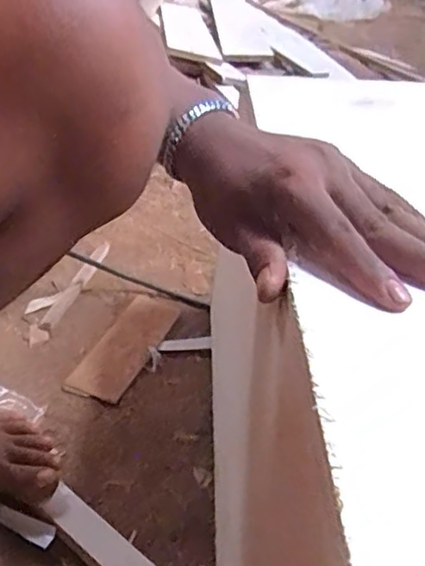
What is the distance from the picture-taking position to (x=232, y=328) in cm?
77.9

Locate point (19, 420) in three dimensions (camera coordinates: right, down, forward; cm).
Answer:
(-19.2, 13.7, 55.5)

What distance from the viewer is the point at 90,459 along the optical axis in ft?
1.880

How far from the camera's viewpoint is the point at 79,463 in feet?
1.857

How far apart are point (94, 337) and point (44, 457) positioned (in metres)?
0.236

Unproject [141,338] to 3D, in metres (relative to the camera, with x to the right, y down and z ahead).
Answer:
(-0.091, 0.071, 0.740)

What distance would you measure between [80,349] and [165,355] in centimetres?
10.6

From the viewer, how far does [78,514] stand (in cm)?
49.7

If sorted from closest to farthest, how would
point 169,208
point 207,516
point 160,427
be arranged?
1. point 207,516
2. point 160,427
3. point 169,208

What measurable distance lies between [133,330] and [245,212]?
442mm

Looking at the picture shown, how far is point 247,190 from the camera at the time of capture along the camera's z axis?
0.338 meters

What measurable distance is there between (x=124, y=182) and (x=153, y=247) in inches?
26.07

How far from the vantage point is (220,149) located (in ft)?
1.176

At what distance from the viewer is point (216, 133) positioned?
1.202 feet

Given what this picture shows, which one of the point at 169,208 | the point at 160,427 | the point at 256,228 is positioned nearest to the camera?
the point at 256,228

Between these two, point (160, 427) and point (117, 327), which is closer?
point (160, 427)

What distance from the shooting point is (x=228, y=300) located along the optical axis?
31.15 inches

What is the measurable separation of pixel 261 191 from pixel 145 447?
13.99 inches

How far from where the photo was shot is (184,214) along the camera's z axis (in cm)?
107.1

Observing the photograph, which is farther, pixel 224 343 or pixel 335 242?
pixel 224 343

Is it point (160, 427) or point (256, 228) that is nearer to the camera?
point (256, 228)

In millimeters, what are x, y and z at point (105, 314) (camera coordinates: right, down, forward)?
(-144, 43, 777)

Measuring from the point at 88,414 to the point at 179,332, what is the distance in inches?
7.36
